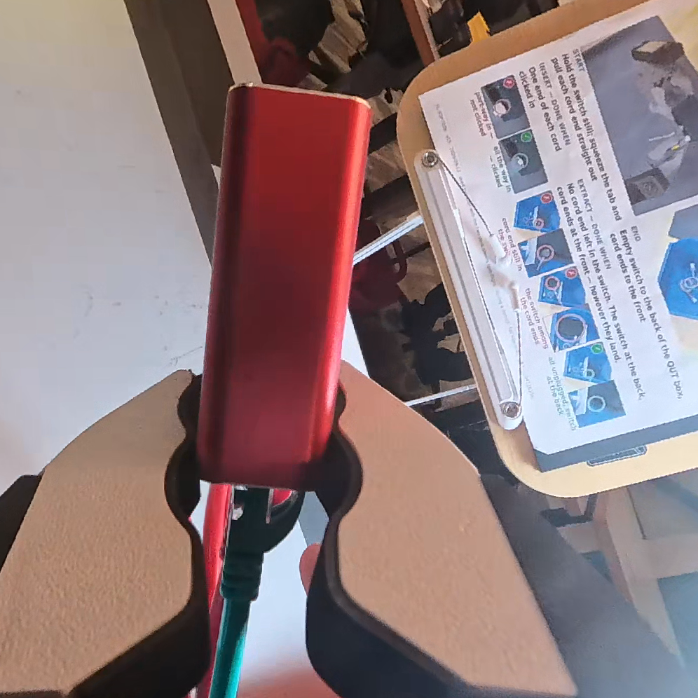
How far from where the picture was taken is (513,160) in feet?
1.486

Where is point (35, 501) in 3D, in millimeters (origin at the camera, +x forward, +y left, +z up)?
(79, 49, -24)

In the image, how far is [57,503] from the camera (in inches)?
3.12

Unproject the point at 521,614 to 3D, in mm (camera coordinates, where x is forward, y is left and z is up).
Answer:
(72, -21, -34)

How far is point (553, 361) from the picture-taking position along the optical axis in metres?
0.438

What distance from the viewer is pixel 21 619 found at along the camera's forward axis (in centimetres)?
6.1

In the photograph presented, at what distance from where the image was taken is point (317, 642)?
2.96 inches

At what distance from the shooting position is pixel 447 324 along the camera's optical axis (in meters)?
2.488

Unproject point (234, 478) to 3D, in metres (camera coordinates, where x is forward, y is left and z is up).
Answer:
(0.093, 0.020, -0.023)

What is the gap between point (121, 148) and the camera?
1.290ft

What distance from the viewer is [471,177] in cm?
45.2

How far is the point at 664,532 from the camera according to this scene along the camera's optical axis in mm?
3424
